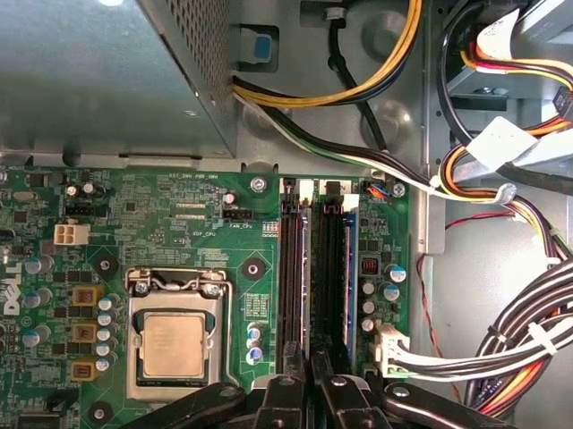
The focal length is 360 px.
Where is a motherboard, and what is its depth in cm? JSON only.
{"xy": [156, 285], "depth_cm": 17.8}
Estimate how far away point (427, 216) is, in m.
0.192
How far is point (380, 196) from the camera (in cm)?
17.1
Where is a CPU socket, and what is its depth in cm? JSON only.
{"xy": [175, 344], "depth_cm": 17.5}
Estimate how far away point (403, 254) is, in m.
0.185
